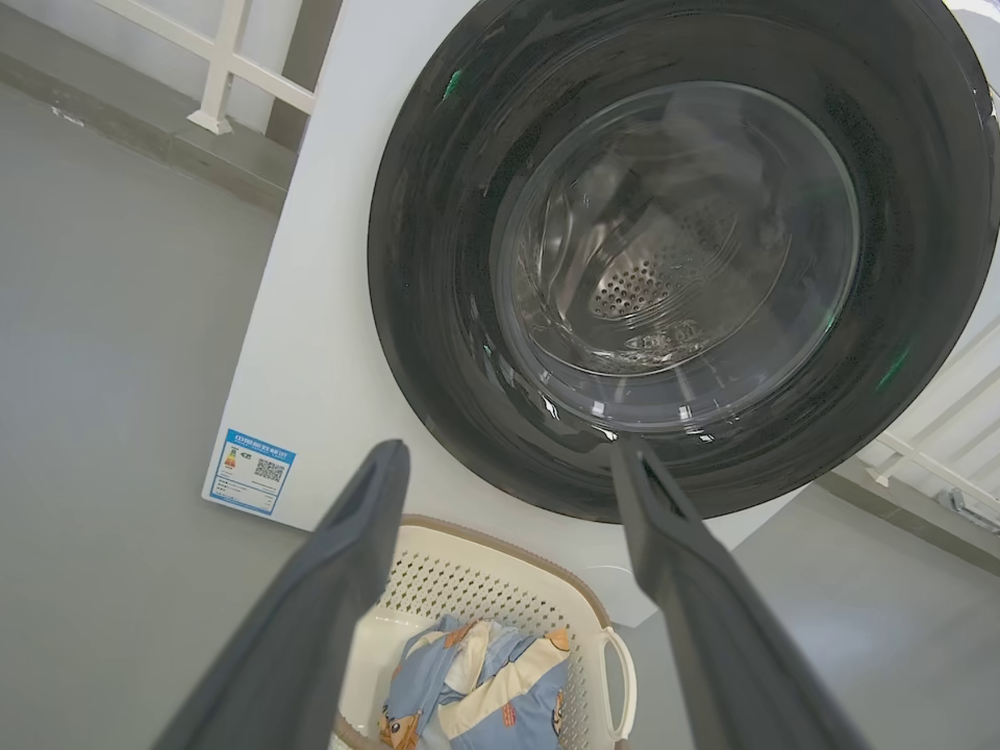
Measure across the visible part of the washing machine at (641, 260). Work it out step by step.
True size ≈ 53.2 cm
Edge pixels: (299, 161), (949, 351)
Apparent size = sqrt((949 - 299)^2 + (351 - 161)^2) = 677 px
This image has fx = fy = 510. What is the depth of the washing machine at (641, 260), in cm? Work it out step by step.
Depth = focal length * true size / apparent size = 510 * 53.2 / 677 = 40.1 cm
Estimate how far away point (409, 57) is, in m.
0.326
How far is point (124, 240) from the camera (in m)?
0.802
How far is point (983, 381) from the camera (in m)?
1.487
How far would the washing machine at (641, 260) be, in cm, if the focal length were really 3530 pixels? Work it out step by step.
Depth = focal length * true size / apparent size = 3530 * 53.2 / 677 = 277.4 cm
